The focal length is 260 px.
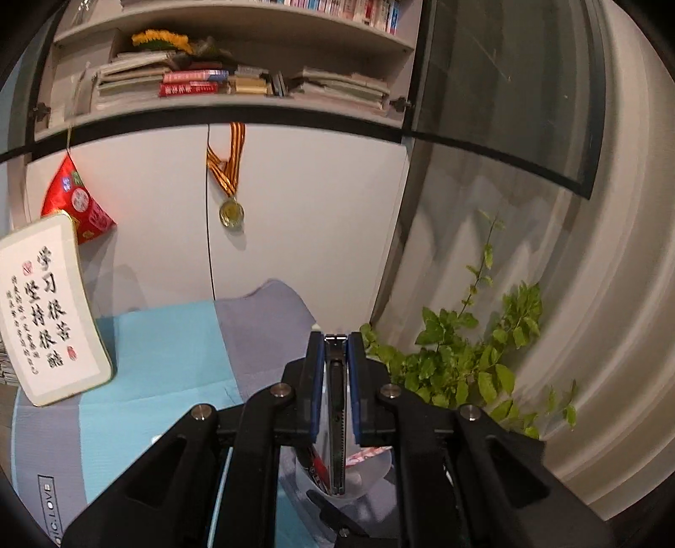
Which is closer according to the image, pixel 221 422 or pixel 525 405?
pixel 221 422

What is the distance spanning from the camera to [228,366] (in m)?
0.322

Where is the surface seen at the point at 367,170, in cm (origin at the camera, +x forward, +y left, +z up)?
(63.4, -7.5, 27.5)

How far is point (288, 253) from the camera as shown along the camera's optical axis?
0.665 m

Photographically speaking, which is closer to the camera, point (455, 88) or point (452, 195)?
point (455, 88)

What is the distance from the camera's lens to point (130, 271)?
477 millimetres

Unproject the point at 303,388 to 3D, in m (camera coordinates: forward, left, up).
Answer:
(0.080, 0.012, -0.038)

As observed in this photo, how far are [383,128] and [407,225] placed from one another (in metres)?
0.324

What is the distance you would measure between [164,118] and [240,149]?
197 millimetres

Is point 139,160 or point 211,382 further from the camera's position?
point 139,160

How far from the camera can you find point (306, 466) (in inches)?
6.08

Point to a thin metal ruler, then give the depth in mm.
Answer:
(336, 422), 105 mm

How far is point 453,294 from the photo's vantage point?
2.282 feet

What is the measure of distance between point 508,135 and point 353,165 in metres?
0.388

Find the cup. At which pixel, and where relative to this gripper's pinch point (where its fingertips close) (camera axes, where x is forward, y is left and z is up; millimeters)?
[371,472], offset (40, -28, -132)

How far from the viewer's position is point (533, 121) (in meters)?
0.355

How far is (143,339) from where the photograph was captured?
0.317 metres

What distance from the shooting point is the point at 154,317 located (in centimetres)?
36.5

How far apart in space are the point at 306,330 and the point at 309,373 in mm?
337
